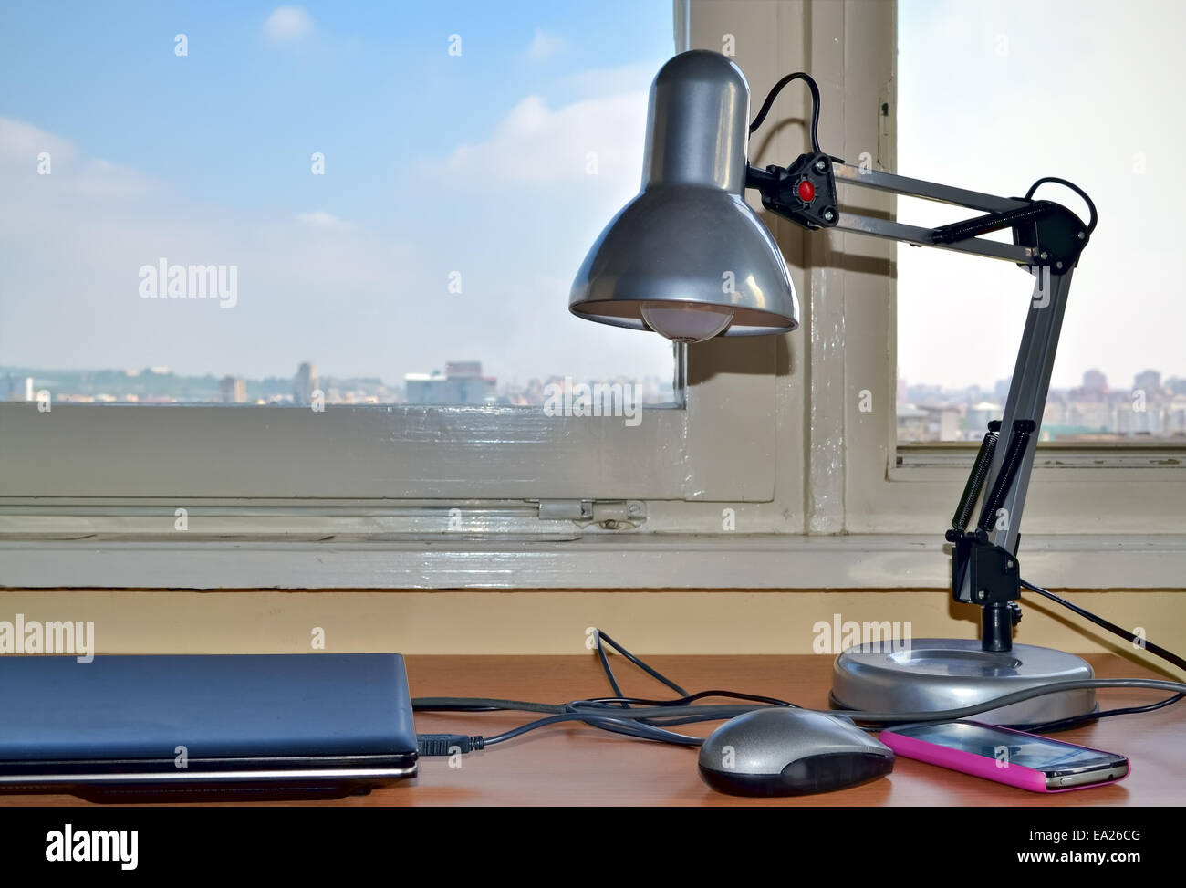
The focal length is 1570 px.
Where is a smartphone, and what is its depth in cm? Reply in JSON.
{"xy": [1007, 754], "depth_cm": 78.7}
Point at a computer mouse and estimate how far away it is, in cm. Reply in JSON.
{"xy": [790, 754], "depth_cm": 75.3}
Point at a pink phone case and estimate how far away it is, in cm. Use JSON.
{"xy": [984, 762], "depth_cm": 78.3}
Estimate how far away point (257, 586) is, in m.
1.160
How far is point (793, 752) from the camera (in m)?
0.753
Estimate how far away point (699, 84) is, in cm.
86.4
